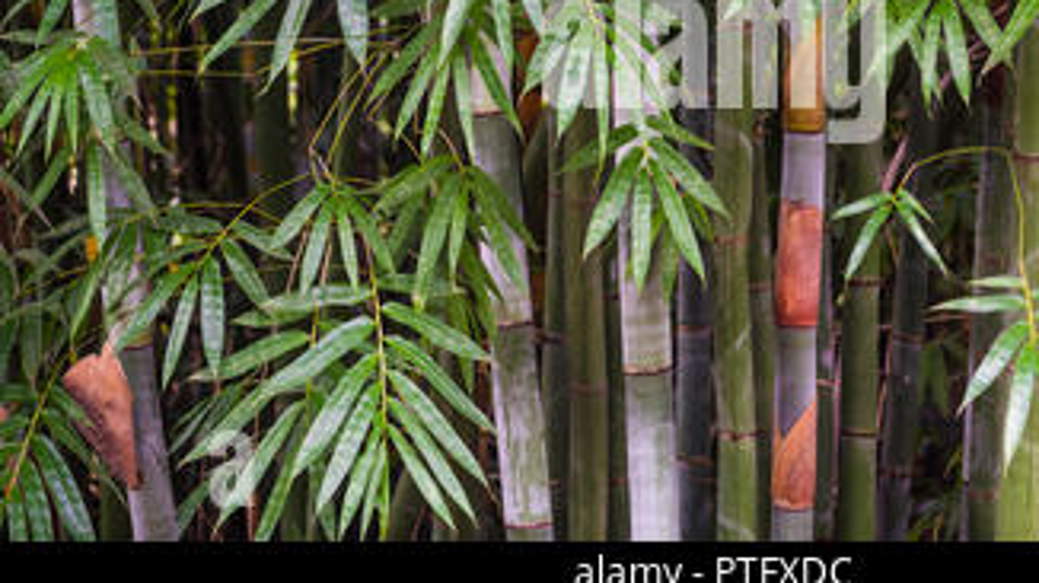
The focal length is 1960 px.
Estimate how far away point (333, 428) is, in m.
2.481
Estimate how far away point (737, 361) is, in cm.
283.4
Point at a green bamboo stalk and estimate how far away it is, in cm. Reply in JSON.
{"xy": [572, 144], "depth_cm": 277.9}
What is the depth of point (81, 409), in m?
2.878
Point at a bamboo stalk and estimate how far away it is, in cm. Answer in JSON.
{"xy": [629, 109], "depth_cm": 260.7}
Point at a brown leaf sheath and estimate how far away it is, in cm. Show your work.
Position in the image: (106, 412)
Opposite edges: (87, 355), (129, 485)
Apparent size = √((129 - 87)² + (485 - 355)²) = 137 px
True size ≈ 20.1 cm
Depth = focal length × true size / apparent size = 1960 × 20.1 / 137 = 287.6 cm
